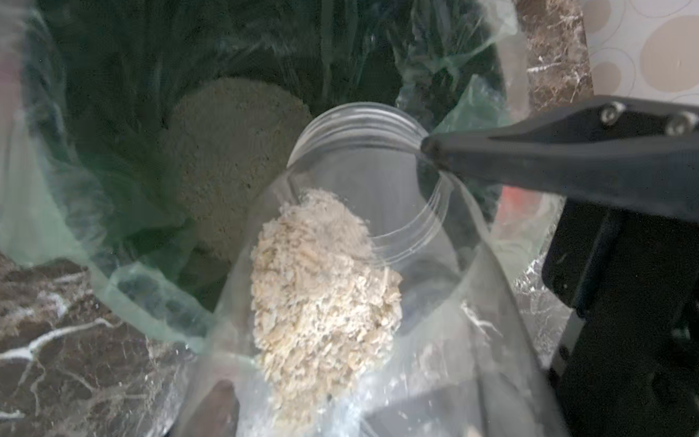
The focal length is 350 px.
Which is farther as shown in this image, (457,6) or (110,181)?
(457,6)

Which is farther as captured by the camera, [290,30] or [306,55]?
[306,55]

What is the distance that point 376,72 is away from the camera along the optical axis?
25.6 centimetres

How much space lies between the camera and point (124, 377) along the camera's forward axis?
332 millimetres

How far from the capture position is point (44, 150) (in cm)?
10.7

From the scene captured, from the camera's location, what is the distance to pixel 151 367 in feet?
1.12

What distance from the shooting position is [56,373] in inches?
12.35

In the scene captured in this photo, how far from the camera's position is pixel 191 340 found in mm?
121

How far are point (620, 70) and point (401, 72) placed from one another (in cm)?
60.5

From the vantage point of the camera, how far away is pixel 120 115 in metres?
0.18

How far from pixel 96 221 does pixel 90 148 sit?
1.26 inches

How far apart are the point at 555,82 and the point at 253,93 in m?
0.48

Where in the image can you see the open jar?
(407, 224)

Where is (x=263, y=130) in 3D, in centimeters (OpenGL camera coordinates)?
(-8.4, 8.2, -34.9)

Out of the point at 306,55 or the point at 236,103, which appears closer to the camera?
the point at 306,55

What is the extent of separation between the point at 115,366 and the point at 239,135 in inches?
8.83

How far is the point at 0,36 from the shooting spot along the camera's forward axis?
10.2 centimetres

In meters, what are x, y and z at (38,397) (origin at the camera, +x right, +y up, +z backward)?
(-0.258, -0.138, -0.309)
